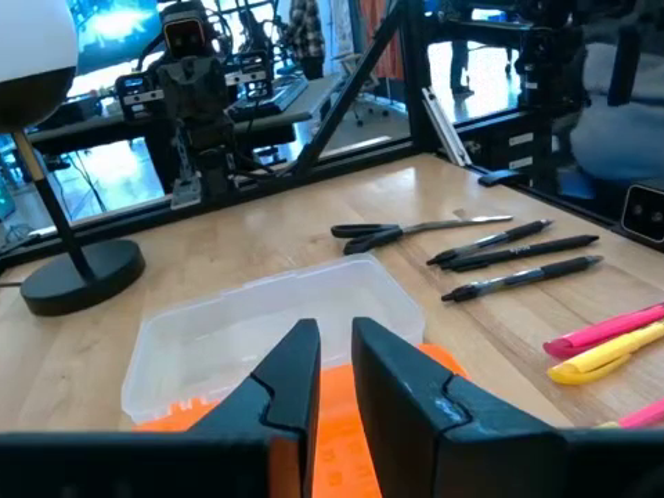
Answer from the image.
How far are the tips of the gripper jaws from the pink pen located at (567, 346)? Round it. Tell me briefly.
Something like 10 inches.

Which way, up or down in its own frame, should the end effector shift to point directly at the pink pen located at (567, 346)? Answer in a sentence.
Move the gripper down.

